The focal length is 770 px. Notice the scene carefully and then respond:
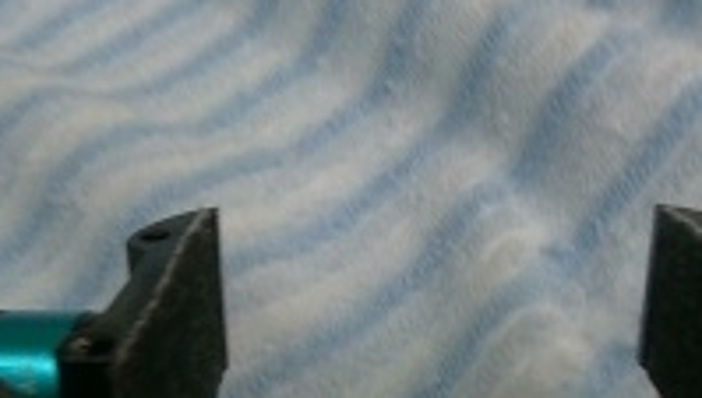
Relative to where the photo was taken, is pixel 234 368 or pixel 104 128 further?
pixel 104 128

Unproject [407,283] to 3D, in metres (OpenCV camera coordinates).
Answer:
(0.009, 0.013, 0.119)

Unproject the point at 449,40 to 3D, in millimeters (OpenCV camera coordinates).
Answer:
(19, -30, 149)

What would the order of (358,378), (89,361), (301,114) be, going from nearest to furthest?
(89,361) < (358,378) < (301,114)

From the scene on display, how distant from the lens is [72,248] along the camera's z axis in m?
0.13

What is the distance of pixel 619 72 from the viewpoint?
0.13m

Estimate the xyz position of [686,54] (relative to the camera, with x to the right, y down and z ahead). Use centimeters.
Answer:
(6.0, -2.6, 13.8)

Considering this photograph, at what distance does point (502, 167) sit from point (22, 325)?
85 millimetres

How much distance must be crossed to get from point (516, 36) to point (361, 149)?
0.04m

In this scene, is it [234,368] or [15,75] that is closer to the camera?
[234,368]

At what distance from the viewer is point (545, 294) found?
4.38 inches

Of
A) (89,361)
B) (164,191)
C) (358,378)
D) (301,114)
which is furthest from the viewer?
(301,114)

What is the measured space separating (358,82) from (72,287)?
7.0cm

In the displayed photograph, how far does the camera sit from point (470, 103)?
0.471 ft

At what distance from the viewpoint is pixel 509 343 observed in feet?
0.35

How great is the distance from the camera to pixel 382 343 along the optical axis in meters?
0.11

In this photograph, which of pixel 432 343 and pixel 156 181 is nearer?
pixel 432 343

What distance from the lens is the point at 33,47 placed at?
171mm

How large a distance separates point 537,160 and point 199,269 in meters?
0.07

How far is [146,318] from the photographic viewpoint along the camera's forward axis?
0.07 metres

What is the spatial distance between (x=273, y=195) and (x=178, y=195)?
0.02m

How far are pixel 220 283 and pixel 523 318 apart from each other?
43 mm

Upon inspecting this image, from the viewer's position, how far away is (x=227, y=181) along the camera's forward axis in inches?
5.40
